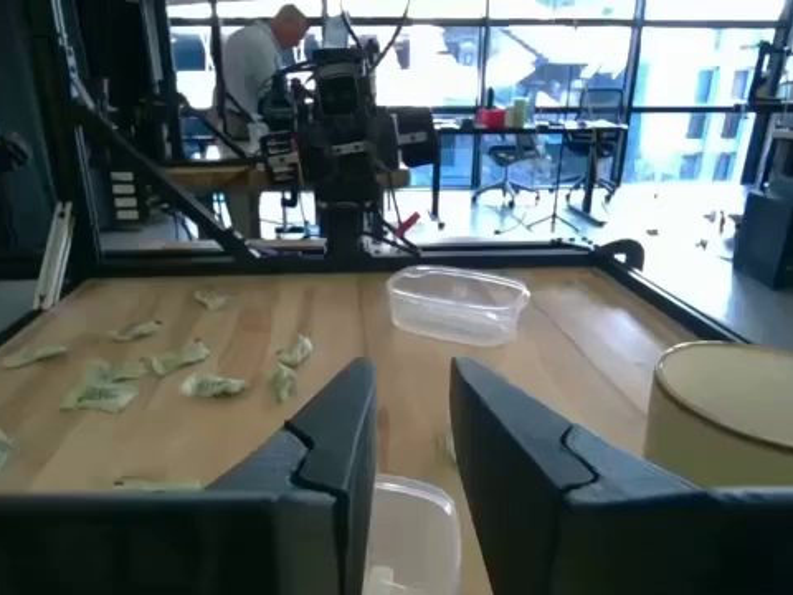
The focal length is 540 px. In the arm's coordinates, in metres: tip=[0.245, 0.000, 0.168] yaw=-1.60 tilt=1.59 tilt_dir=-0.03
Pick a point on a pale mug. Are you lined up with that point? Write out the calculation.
Pale mug: at (764, 418)
Going straight down, the gripper lands: below the image
Error right in the image ≈ 0.146 m
Error up in the image ≈ 0.094 m
Image right, in the arm's axes = (cos(yaw), sin(yaw)) = (cos(-1.60), sin(-1.60)) = (-0.029, -1.000)
Image up, in the arm's axes = (-sin(yaw), cos(yaw)) = (1.000, -0.029)
Move = error right * image right + error up * image up = 0.146 * (-0.029, -1.000) + 0.094 * (1.000, -0.029) = (0.090, -0.149) m
Target = tip + move = (0.245, 0.000) + (0.090, -0.149) = (0.335, -0.149) m
Distance to move = sqrt(0.090^2 + (-0.149)^2) = 0.174 m
Lined up (within 0.02 m)? 0.174 >= 0.02, so no
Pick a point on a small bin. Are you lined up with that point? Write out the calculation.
Small bin: at (455, 304)
Going straight down, the gripper lands: below the image
Error right in the image ≈ 0.064 m
Error up in the image ≈ 0.416 m
Image right, in the arm's axes = (cos(yaw), sin(yaw)) = (cos(-1.60), sin(-1.60)) = (-0.029, -1.000)
Image up, in the arm's axes = (-sin(yaw), cos(yaw)) = (1.000, -0.029)
Move = error right * image right + error up * image up = 0.064 * (-0.029, -1.000) + 0.416 * (1.000, -0.029) = (0.414, -0.076) m
Target = tip + move = (0.245, 0.000) + (0.414, -0.076) = (0.659, -0.076) m
Distance to move = sqrt(0.414^2 + (-0.076)^2) = 0.421 m
Lined up (within 0.02 m)? 0.421 >= 0.02, so no
